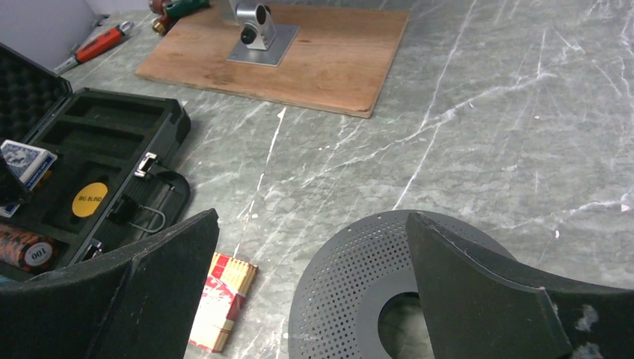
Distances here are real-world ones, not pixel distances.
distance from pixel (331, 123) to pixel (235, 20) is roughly 23 centimeters
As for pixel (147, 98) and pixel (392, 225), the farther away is pixel (147, 98).
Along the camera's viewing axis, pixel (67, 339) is 6 centimeters out.
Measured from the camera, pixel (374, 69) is 47 centimeters away.
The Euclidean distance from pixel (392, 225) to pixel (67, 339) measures 26 centimeters.
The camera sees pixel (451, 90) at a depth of 44 centimeters.
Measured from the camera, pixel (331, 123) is 45 centimeters away.
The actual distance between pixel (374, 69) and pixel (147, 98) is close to 34 centimeters.
